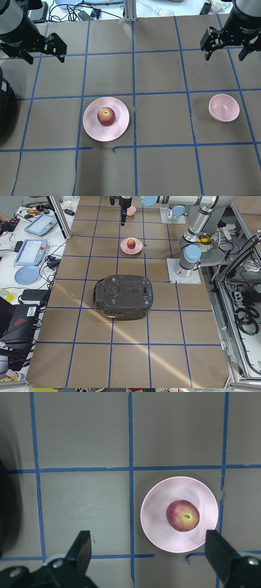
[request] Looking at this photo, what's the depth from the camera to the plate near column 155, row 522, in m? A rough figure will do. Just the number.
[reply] 0.50
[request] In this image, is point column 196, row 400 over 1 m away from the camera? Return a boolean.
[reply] False
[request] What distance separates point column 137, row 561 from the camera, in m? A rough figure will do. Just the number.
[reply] 0.52
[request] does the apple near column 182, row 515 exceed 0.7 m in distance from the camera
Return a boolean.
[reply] False
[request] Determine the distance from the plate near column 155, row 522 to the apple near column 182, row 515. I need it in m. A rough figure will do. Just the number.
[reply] 0.09
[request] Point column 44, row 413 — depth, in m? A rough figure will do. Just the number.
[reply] 0.47
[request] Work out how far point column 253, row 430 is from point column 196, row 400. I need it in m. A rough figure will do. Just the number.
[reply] 0.17
